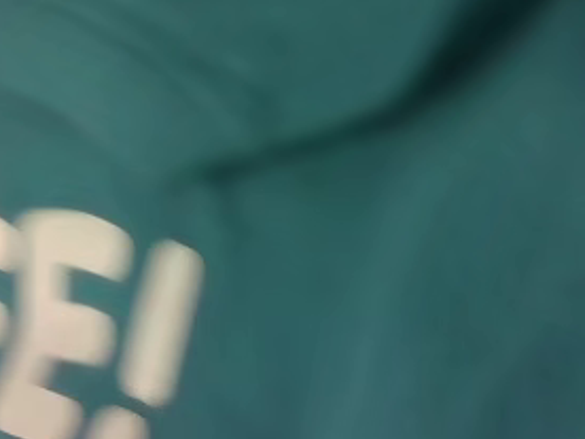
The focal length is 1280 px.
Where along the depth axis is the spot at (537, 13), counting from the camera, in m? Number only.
0.252
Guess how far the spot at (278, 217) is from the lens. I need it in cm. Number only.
28.6
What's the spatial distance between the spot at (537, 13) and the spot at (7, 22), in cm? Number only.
14.1
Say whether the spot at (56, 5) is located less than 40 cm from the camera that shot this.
Yes
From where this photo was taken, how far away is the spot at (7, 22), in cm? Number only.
32.4
